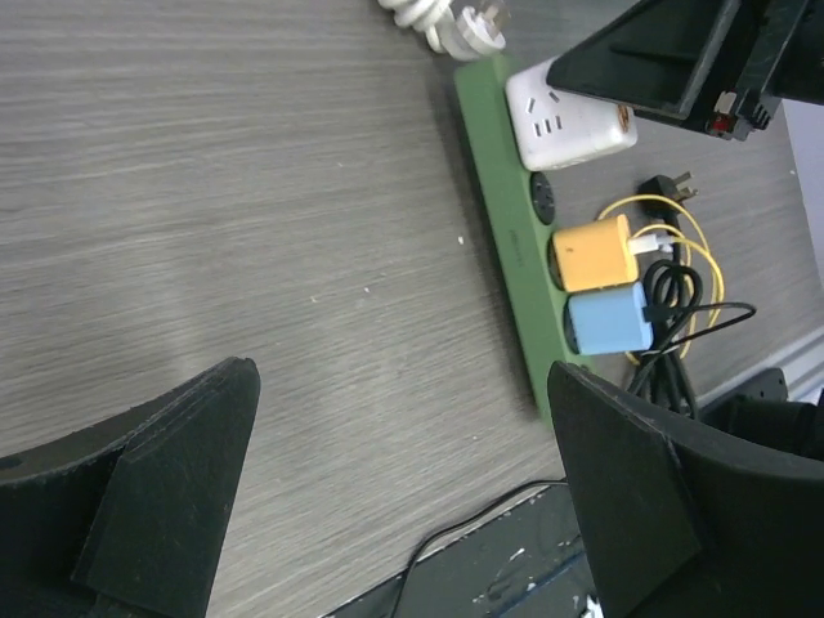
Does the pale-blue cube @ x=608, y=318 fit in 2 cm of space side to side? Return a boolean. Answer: false
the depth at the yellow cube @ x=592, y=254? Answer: 32.0 cm
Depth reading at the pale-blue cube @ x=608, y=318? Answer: 32.2 cm
